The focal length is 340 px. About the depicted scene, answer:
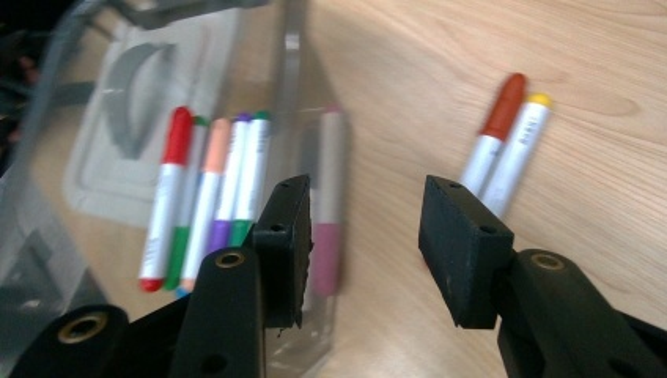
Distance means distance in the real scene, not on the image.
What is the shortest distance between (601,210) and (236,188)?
0.783 ft

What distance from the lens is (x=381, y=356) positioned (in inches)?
8.49

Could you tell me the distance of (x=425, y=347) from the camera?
0.684ft

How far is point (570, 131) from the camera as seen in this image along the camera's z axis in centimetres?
20.9

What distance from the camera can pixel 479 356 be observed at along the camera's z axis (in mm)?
198

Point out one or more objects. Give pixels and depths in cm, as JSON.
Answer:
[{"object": "red marker", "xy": [494, 128], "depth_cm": 21.1}]

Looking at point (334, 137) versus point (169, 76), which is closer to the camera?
point (334, 137)

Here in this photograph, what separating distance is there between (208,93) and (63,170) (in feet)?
0.66

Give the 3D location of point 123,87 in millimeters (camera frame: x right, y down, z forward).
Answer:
(-182, -88, 296)

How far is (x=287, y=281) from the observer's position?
76mm

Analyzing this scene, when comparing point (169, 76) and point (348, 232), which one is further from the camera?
point (169, 76)

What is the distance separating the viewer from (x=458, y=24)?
0.25 m

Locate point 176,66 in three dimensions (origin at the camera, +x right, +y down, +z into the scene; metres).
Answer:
(-0.153, -0.119, 0.333)

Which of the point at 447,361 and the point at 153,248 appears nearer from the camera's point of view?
the point at 447,361

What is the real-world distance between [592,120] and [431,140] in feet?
0.31

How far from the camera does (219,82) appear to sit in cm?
31.3

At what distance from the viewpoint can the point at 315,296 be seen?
0.24 meters
